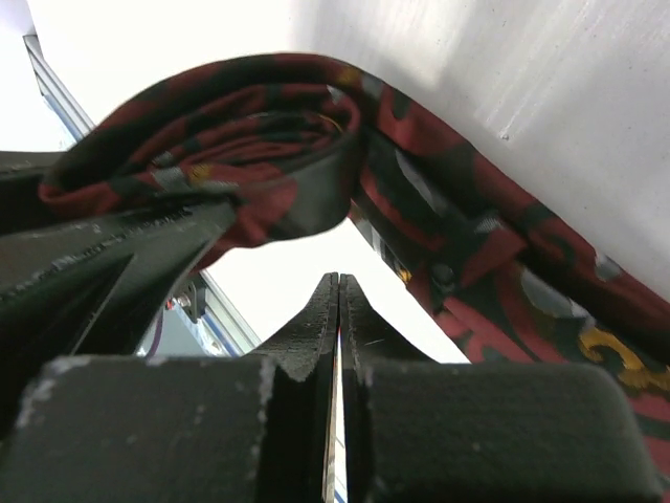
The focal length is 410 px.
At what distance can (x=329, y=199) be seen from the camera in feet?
0.48

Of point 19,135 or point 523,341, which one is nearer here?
point 523,341

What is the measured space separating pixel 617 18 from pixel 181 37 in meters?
0.23

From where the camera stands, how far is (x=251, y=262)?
0.920 ft

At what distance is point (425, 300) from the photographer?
150 millimetres

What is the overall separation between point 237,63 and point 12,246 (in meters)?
0.08

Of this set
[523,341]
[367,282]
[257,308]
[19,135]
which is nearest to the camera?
[523,341]

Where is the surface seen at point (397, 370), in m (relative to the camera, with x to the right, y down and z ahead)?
(0.005, 0.011, 0.037)

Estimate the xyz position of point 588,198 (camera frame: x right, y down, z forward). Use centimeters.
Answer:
(6.7, -1.5, 11.5)

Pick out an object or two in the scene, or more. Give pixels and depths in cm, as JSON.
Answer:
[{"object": "unrolled length", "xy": [491, 261], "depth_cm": 12.7}, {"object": "roll", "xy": [231, 135], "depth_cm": 13.3}]

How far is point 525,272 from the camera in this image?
0.402ft

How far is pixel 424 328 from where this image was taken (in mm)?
181

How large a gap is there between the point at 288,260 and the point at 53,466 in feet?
0.71

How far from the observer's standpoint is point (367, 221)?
162mm

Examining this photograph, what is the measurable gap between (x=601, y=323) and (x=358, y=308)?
0.07 meters

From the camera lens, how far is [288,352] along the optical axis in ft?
0.27

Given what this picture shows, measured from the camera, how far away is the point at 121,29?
285 millimetres

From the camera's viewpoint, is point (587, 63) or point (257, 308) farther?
point (257, 308)
